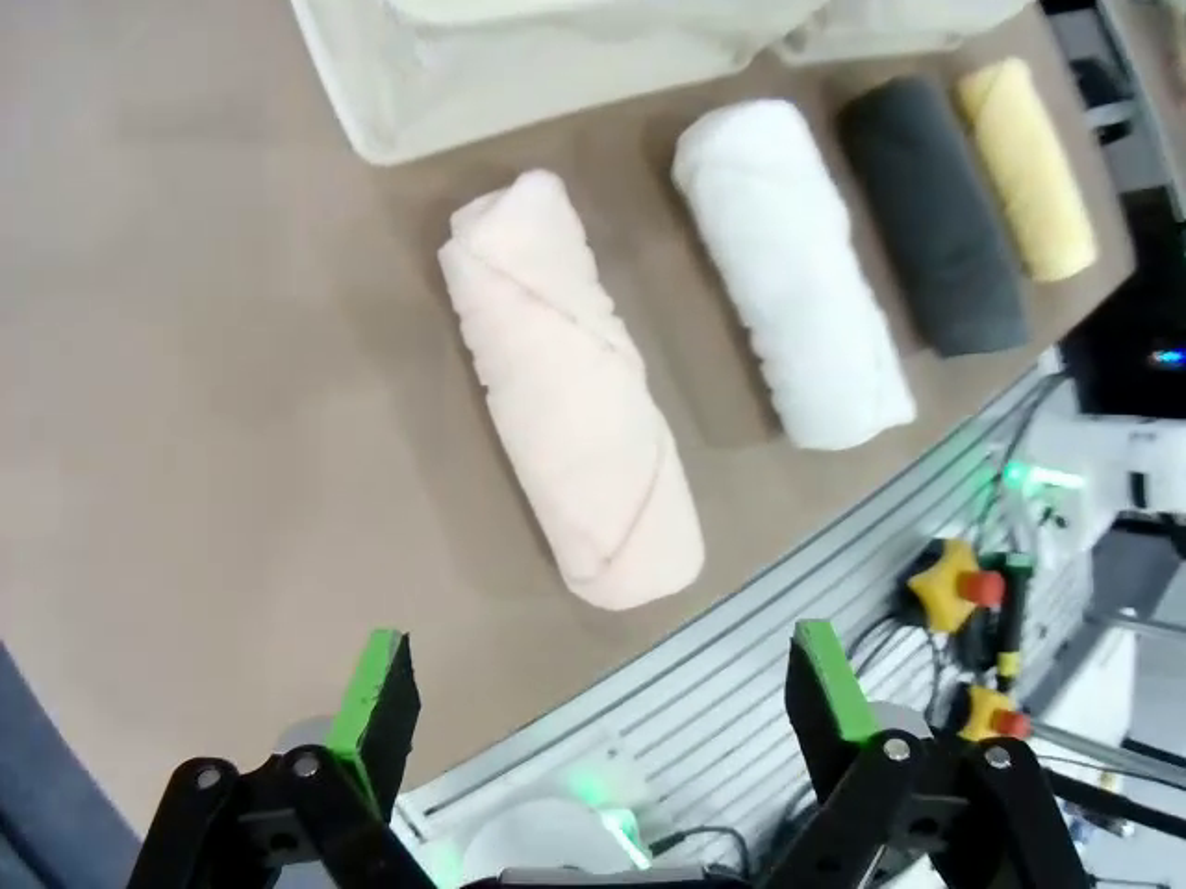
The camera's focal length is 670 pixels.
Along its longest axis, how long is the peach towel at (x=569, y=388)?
21.0 centimeters
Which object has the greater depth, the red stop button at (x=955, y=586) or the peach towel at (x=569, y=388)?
The red stop button
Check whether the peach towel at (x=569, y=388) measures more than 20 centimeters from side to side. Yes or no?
No
